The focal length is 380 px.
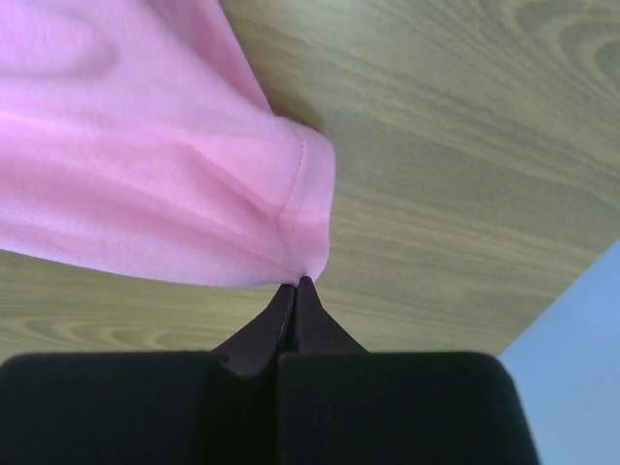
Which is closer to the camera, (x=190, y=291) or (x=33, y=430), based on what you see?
(x=33, y=430)

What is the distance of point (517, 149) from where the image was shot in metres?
0.181

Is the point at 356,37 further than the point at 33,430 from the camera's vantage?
Yes

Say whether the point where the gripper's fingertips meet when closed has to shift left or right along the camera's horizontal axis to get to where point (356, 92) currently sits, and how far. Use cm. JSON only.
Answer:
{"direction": "right", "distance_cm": 2.3}

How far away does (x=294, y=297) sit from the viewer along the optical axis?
12.0cm

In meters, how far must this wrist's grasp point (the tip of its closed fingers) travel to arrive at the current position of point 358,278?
0.074

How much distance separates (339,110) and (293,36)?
33 millimetres

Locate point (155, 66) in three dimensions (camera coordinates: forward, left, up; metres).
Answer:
(0.132, 0.054, 0.059)

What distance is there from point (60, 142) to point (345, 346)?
0.434ft

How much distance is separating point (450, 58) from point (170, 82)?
0.107 meters

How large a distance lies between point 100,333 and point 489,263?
0.741 ft

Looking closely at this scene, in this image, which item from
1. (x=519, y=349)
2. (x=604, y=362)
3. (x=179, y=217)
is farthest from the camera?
(x=519, y=349)

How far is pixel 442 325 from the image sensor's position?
0.257 metres

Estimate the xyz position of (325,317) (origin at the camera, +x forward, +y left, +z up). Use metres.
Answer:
(0.102, -0.004, -0.022)

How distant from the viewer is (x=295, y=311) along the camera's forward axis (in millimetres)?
108

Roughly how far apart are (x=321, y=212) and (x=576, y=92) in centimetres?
12.5

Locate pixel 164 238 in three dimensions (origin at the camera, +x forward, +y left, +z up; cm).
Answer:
(16.6, 6.4, -0.1)

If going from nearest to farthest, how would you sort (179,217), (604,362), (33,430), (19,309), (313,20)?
(33,430) < (313,20) < (179,217) < (19,309) < (604,362)

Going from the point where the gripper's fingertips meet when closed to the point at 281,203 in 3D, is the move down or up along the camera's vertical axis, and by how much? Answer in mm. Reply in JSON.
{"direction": "up", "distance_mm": 33}

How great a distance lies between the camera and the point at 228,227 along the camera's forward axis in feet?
0.553

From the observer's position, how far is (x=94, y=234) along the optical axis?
0.161 m

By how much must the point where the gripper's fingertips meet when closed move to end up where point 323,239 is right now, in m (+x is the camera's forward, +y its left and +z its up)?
(0.035, -0.011, 0.017)

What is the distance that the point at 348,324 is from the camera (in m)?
0.239

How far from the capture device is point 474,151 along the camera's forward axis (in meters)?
0.178

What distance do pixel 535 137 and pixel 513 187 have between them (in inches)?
1.08

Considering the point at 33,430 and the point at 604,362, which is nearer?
the point at 33,430

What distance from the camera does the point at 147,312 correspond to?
20.4 centimetres
